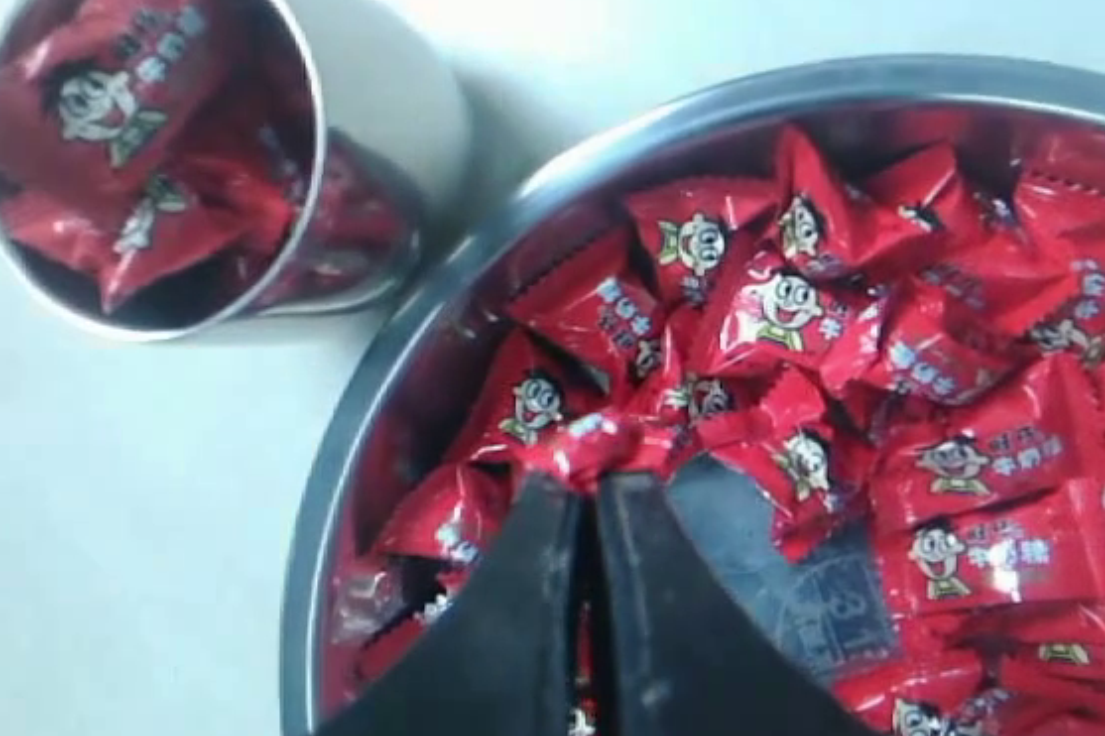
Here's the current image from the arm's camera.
The steel bowl seen at x=877, y=108 appears at a camera distance of 166mm.
At its longest, the red candy seen at x=1004, y=447 measures roughly 42mm.
